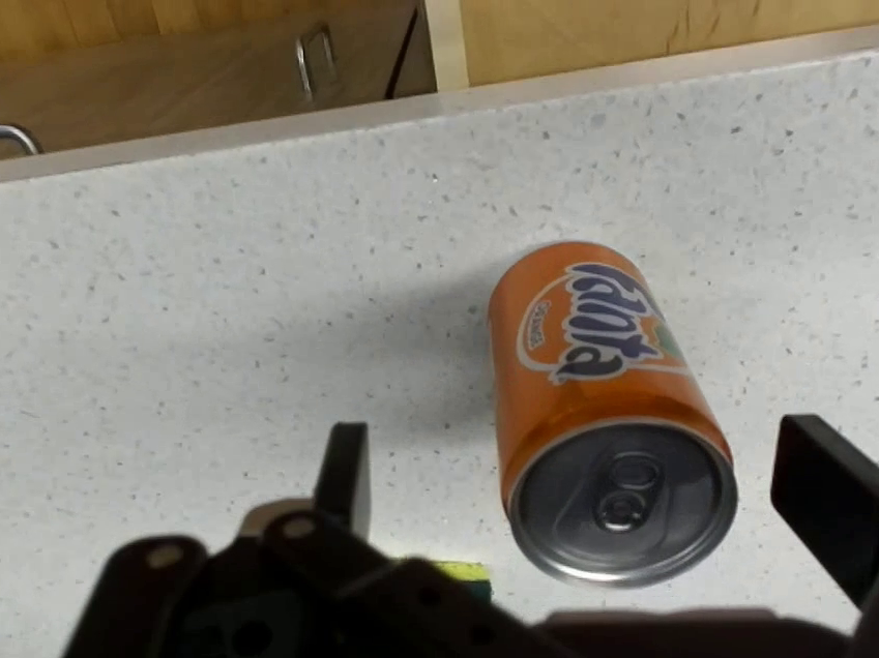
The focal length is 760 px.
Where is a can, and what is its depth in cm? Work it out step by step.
Location: (618, 479)
Endpoints: (497, 431), (702, 396)
Size in pixels = √((702 − 497)² + (431 − 396)²) = 208 px
Real size ≈ 5.1 cm
Depth = focal length × real size / size in pixels = 760 × 5.1 / 208 = 18.6 cm
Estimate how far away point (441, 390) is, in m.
0.288
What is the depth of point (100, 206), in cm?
25.3
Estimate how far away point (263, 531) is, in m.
0.113
